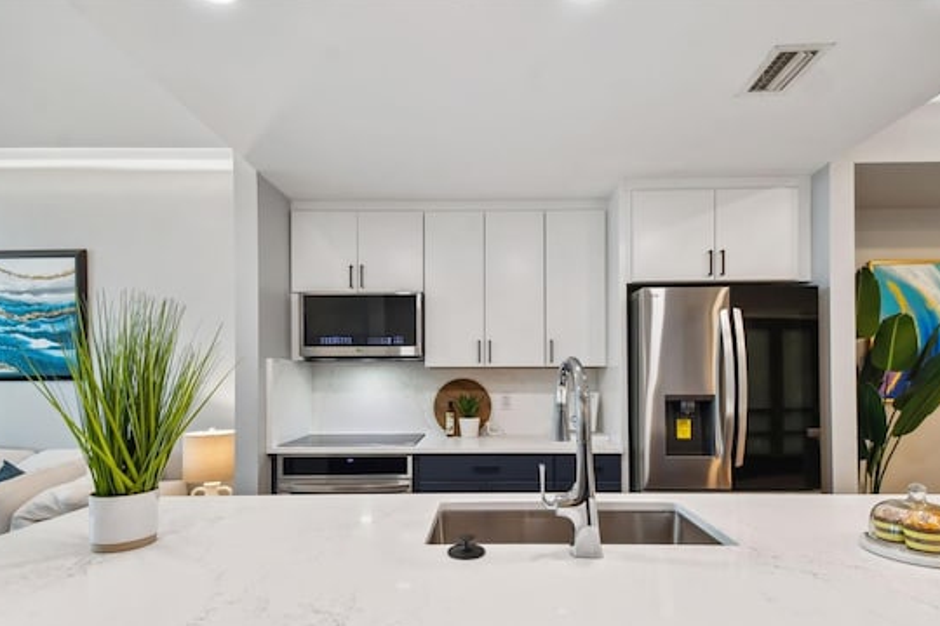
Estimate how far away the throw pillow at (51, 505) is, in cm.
205.3
